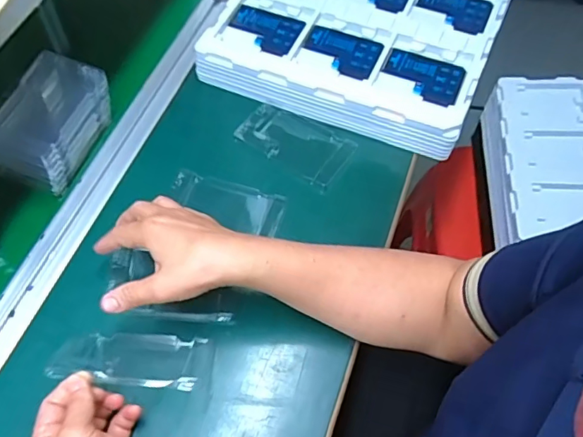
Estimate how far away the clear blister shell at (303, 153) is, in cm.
57.1
